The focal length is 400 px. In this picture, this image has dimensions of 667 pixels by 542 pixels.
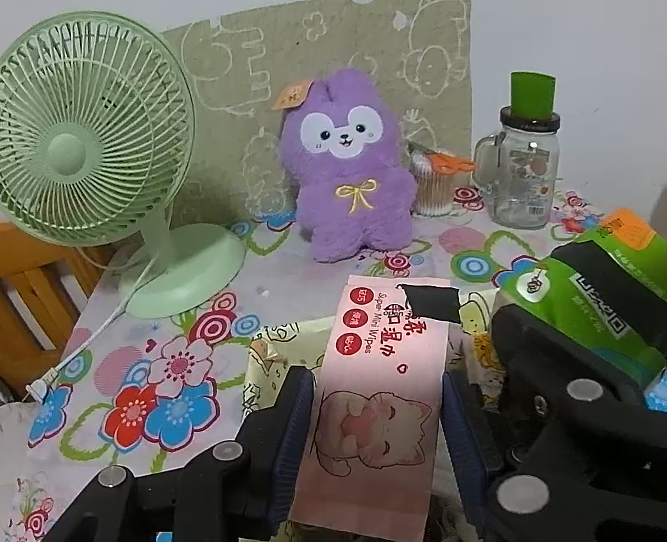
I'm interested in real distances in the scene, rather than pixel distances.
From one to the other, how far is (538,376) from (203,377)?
31.4 centimetres

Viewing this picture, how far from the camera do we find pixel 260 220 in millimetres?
553

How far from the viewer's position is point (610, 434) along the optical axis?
51 mm

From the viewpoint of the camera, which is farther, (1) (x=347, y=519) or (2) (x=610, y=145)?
(2) (x=610, y=145)

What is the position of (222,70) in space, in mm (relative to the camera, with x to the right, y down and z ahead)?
(-144, -250, 439)

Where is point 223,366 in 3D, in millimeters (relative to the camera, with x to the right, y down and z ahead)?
(-101, 86, 343)

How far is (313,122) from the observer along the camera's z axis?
41.8cm

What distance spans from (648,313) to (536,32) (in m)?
0.517

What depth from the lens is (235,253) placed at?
47.0 centimetres

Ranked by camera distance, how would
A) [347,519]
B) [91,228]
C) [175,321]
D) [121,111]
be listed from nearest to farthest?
[347,519], [121,111], [91,228], [175,321]

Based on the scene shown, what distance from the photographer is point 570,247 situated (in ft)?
0.356

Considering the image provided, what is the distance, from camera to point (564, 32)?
1.379ft

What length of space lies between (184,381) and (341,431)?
0.268 meters

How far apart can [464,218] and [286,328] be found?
33.3 centimetres

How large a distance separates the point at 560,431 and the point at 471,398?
0.107 feet

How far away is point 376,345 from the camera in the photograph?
0.127 m

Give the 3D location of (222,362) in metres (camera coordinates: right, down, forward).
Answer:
(-0.103, 0.083, 0.347)

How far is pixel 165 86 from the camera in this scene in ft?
0.889

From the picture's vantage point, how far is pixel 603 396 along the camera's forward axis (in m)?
0.058

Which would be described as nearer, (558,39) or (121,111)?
(121,111)

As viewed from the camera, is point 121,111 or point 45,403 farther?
point 45,403

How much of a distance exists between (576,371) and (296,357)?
185 mm

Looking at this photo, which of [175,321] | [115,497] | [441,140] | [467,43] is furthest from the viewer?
[441,140]
